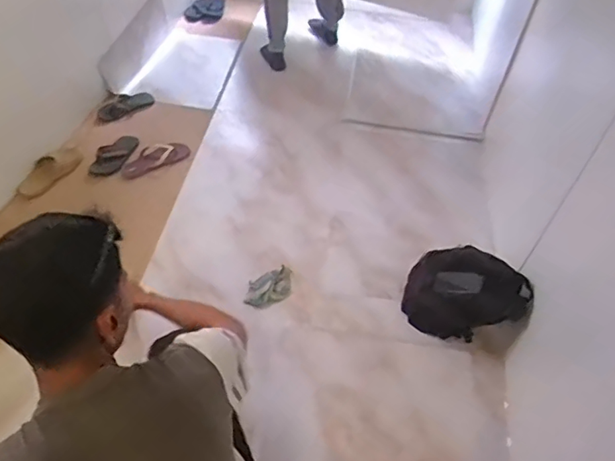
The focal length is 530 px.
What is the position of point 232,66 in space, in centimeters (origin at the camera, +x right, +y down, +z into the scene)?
(-40.5, -88.0, 283.4)

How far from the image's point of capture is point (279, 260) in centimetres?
190.2

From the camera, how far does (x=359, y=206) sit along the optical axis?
2.19 m

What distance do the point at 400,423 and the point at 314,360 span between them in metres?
0.31

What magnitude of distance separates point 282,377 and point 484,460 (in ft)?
2.03

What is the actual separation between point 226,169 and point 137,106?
1.941 feet

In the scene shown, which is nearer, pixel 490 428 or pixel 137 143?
pixel 490 428

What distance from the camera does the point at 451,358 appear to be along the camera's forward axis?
69.20 inches

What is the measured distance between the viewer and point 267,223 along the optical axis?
2141 millimetres

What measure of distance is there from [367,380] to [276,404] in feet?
0.97

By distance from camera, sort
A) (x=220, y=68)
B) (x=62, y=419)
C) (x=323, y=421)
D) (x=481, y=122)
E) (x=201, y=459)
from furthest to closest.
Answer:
(x=220, y=68)
(x=481, y=122)
(x=323, y=421)
(x=201, y=459)
(x=62, y=419)

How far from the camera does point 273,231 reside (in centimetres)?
213.9

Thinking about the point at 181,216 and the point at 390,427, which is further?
the point at 181,216

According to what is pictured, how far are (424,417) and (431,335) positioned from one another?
0.29m

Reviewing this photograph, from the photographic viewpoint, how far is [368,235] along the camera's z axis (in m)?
2.12

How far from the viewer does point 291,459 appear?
55.76 inches

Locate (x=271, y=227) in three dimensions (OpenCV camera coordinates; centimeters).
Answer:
(-14.5, -1.3, 214.0)

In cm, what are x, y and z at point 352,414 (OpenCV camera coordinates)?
(13.2, 54.2, 155.2)

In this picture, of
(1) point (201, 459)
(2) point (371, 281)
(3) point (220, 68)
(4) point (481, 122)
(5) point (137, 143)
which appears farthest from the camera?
(3) point (220, 68)

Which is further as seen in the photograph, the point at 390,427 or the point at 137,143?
the point at 137,143

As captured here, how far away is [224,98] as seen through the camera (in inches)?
104.07

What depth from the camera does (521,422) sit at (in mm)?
1782

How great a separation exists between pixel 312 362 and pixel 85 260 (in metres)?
1.02
